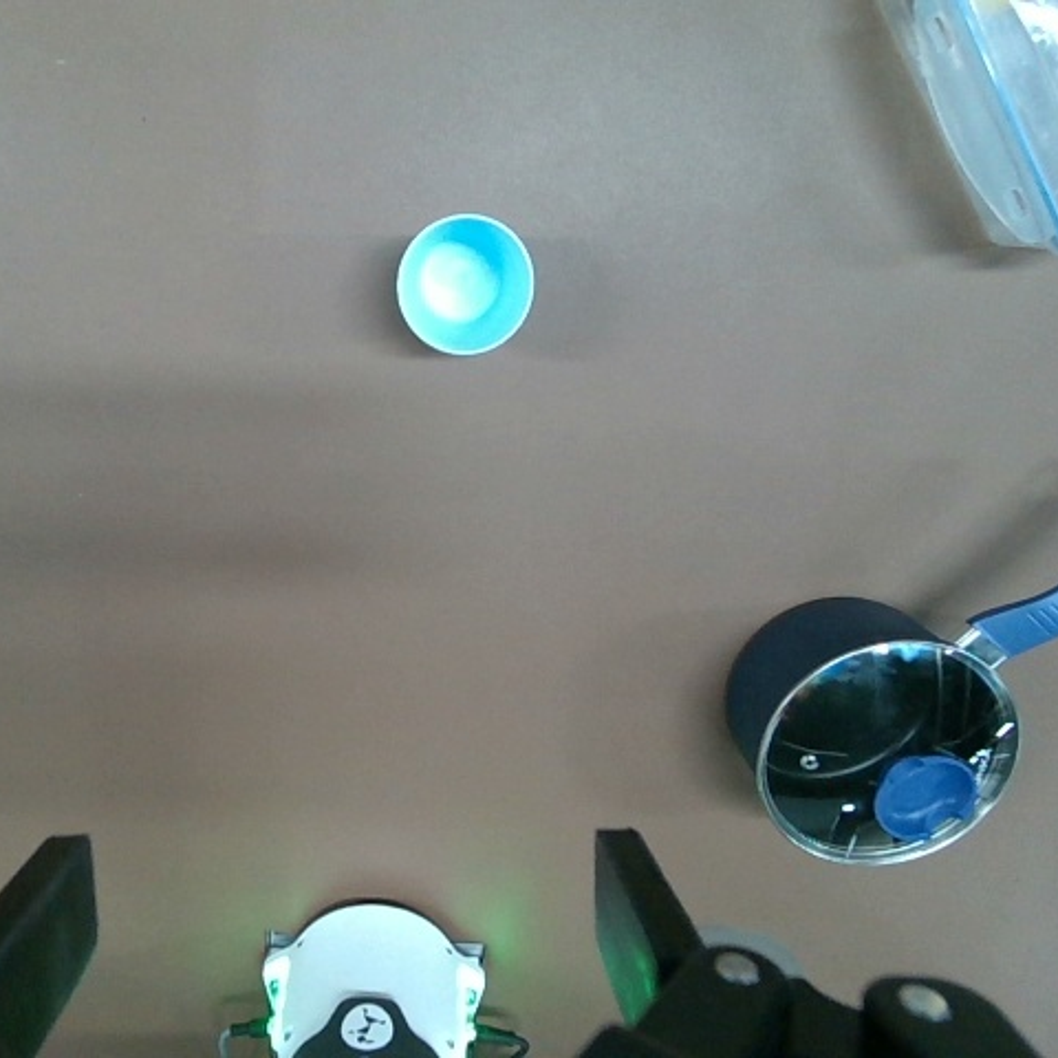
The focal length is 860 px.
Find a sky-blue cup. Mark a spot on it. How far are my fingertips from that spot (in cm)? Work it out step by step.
Where the fingertips would meet: pixel (348, 843), depth ≈ 16.4 cm
Sky-blue cup: pixel (466, 270), depth ≈ 53.7 cm
Ahead = object depth - fingertip depth = 53.7 - 16.4 = 37.3 cm
Right of the fingertips ≈ 5.0 cm
Down from the fingertips ≈ -22.5 cm
Total distance = √(ahead² + right² + down²) = √(37.3² + 5.0² + (-22.5)²) = 43.8 cm
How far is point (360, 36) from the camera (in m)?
0.508
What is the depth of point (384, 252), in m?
0.548
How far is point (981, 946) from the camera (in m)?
0.708
